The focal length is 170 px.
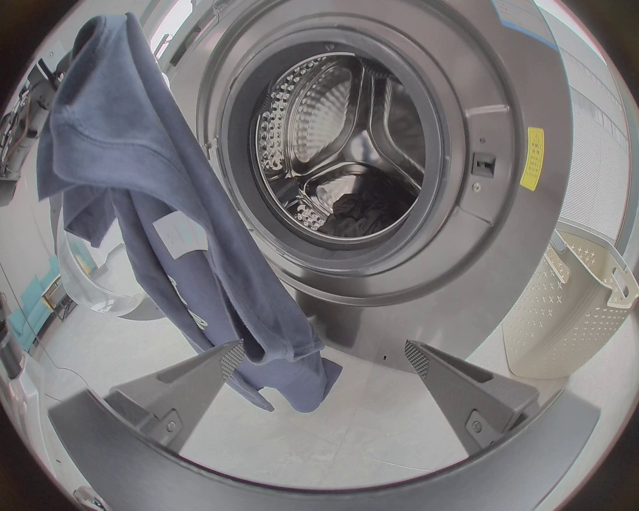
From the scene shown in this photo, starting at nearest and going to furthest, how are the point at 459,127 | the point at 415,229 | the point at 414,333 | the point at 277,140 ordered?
the point at 459,127, the point at 415,229, the point at 414,333, the point at 277,140

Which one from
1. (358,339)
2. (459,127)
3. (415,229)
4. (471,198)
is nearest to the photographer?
(459,127)

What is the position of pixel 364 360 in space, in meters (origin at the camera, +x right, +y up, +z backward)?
(0.120, -0.286, -0.414)

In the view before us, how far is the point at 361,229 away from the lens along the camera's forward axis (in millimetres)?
378

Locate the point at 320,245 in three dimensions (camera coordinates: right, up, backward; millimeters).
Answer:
(1, 17, -327)

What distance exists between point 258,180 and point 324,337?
40.7 centimetres

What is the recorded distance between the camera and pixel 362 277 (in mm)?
252

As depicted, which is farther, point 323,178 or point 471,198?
point 323,178

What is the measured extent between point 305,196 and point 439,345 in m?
0.547

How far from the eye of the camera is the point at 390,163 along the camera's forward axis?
1.235 feet

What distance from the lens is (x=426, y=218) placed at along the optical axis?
0.519ft

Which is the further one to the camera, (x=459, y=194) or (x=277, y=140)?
(x=277, y=140)

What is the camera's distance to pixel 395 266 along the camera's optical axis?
21.2 cm

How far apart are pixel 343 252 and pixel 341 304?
0.312ft

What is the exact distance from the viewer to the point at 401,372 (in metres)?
0.365

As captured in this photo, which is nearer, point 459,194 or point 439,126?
point 439,126

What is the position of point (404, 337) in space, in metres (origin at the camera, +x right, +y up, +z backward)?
(0.154, -0.153, -0.280)

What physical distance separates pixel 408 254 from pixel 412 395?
377mm

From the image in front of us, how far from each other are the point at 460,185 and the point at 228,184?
1.106ft

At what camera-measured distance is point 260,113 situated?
23.2 cm

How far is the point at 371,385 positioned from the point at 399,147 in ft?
1.909

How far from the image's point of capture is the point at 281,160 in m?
0.500

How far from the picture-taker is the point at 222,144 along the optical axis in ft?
0.751
